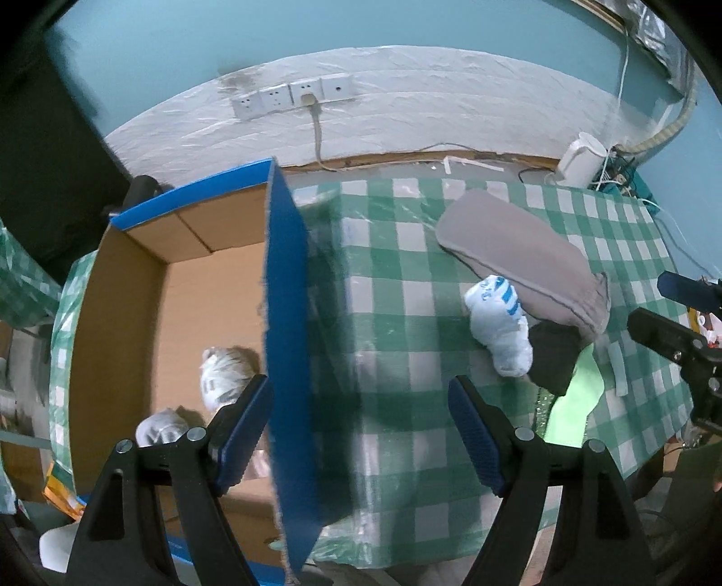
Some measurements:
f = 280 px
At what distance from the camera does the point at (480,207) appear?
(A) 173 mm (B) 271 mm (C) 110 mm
(B)
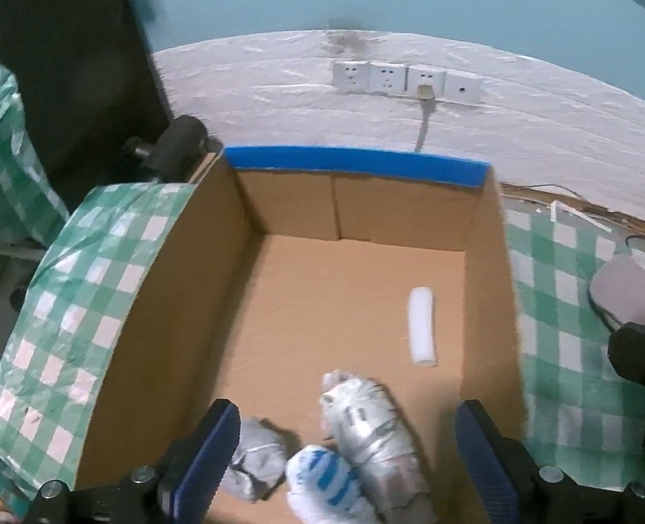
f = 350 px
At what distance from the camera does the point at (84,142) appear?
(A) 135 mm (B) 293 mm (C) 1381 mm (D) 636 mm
(D)
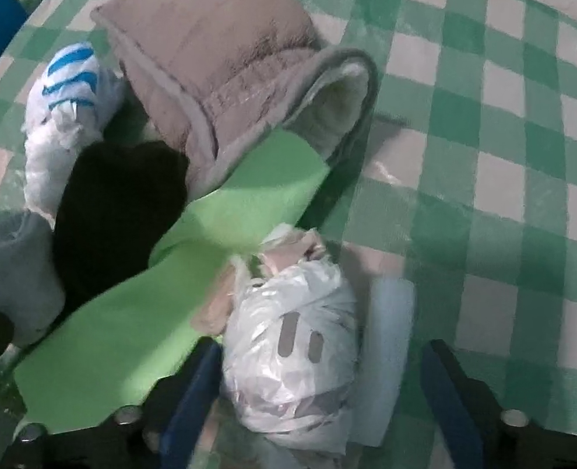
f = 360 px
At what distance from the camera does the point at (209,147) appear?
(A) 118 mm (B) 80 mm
(A)
